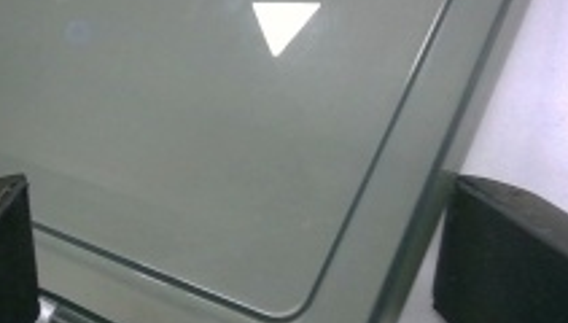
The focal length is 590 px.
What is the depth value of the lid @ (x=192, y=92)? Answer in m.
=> 0.142 m
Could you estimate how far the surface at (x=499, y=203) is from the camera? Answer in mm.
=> 90 mm
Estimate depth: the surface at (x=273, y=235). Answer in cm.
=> 11.9 cm
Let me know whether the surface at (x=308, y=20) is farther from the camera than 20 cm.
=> nope
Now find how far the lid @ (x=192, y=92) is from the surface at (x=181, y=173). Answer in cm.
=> 2.1 cm
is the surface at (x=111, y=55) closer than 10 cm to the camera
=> nope
